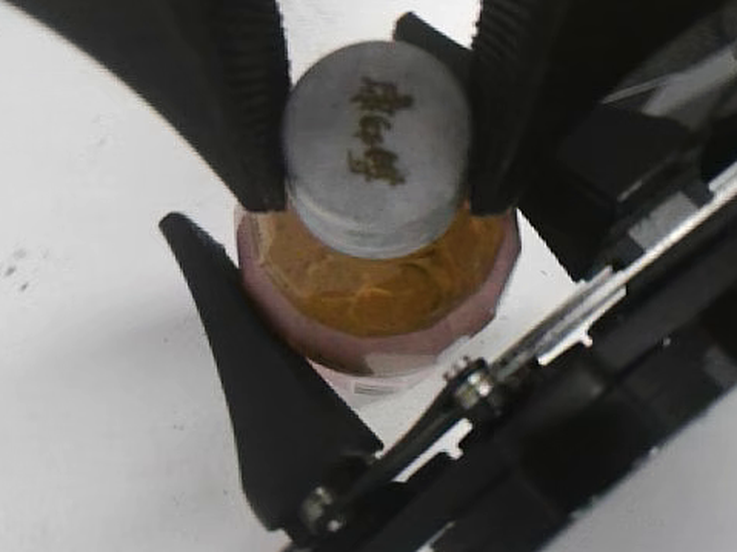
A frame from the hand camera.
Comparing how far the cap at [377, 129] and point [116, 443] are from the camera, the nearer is the cap at [377, 129].
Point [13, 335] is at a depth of 321 mm.
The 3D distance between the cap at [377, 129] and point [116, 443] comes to 248 mm.
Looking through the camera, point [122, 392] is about 316 mm away.
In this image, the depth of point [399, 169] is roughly 106 mm.
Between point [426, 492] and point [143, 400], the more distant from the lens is point [143, 400].
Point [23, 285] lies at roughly 325 mm from the camera.
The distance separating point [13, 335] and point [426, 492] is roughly 253 mm.
